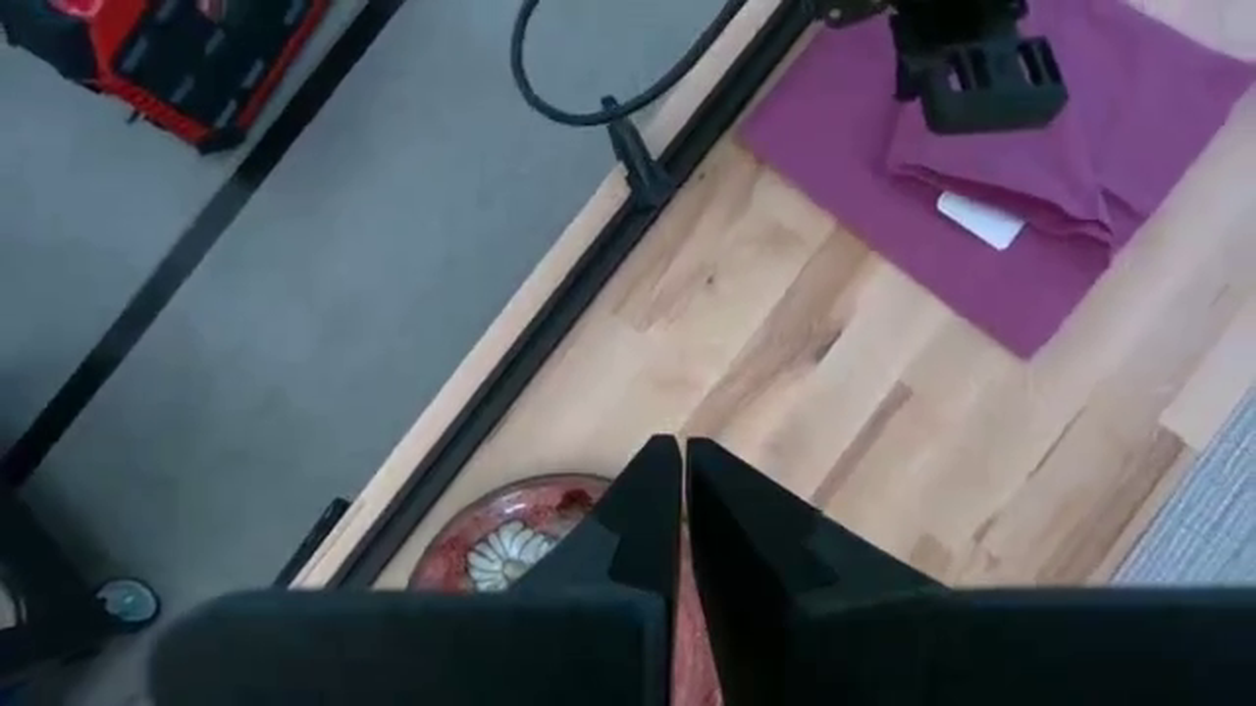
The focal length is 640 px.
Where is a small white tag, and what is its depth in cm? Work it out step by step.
Position in the image: (988, 222)
Opposite edges: (939, 199), (1016, 237)
Span in the image = √((1016 − 939)² + (237 − 199)²) = 86 px
Physical span ≈ 5.2 cm
Depth = focal length × physical span / span in the image = 640 × 5.2 / 86 = 38.7 cm
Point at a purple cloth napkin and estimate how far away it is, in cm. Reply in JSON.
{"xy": [1084, 175], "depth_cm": 38.9}
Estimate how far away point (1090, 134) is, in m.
0.394
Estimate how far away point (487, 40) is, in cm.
134.6
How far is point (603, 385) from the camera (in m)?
0.412
